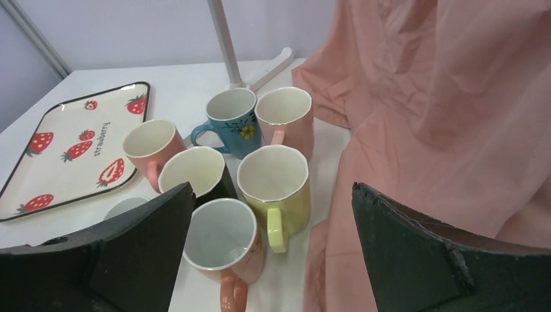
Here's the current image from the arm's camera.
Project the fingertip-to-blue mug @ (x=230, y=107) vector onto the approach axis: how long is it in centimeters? 27.0
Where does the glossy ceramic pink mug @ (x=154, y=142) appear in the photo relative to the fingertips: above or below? above
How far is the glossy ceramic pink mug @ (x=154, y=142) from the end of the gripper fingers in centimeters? 35.2
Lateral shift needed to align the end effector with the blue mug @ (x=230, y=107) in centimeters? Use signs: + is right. -7.0
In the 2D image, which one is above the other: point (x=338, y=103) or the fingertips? point (x=338, y=103)
